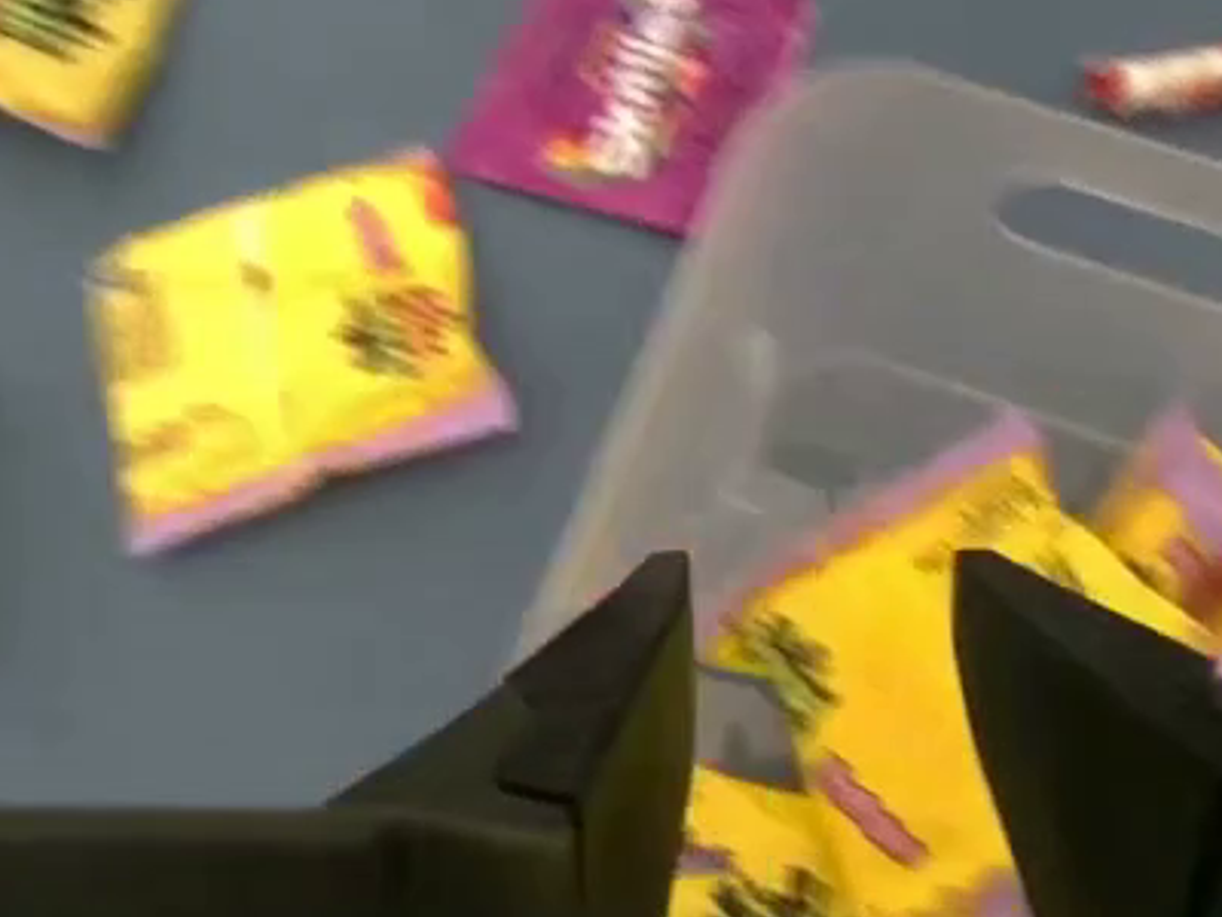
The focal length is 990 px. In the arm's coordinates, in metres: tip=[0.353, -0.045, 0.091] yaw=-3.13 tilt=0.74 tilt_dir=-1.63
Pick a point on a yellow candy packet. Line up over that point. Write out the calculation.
Yellow candy packet: at (1, 10)
Going straight down, the gripper lands at: (753, 708)
Offset right in the image ≈ -0.172 m
Offset up in the image ≈ 0.152 m
Image right, in the arm's axes = (cos(yaw), sin(yaw)) = (cos(-3.13), sin(-3.13)) = (-1.000, -0.012)
Image up, in the arm's axes = (-sin(yaw), cos(yaw)) = (0.012, -1.000)
Move = offset right · image right + offset up · image up = -0.172 · (-1.000, -0.012) + 0.152 · (0.012, -1.000) = (0.174, -0.150) m
Goal = tip + move = (0.353, -0.045) + (0.174, -0.150) = (0.527, -0.195) m
Length of the move = √(0.174² + (-0.150)²) = 0.230 m
Lined up to begin with (within 0.02 m)? 0.230 ≥ 0.02, so no
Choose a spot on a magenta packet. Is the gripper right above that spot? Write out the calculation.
Magenta packet: at (661, 41)
Going straight down, the gripper lands at: (753, 708)
Offset right in the image ≈ -0.021 m
Offset up in the image ≈ 0.164 m
Image right, in the arm's axes = (cos(yaw), sin(yaw)) = (cos(-3.13), sin(-3.13)) = (-1.000, -0.012)
Image up, in the arm's axes = (-sin(yaw), cos(yaw)) = (0.012, -1.000)
Move = offset right · image right + offset up · image up = -0.021 · (-1.000, -0.012) + 0.164 · (0.012, -1.000) = (0.023, -0.164) m
Goal = tip + move = (0.353, -0.045) + (0.023, -0.164) = (0.376, -0.209) m
Length of the move = √(0.023² + (-0.164)²) = 0.166 m
Lined up (within 0.02 m)? 0.166 ≥ 0.02, so no
